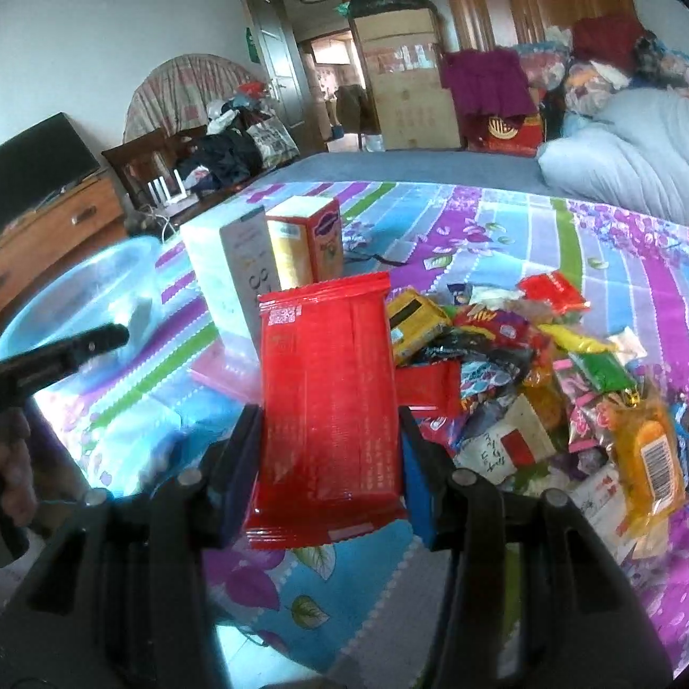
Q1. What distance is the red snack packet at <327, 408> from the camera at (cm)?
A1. roughly 11.2 cm

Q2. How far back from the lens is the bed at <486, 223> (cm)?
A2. roughly 55.6 cm

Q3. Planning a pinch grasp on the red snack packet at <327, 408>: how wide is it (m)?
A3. roughly 0.048 m

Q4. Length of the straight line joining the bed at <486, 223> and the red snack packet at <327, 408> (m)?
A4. roughly 0.604 m

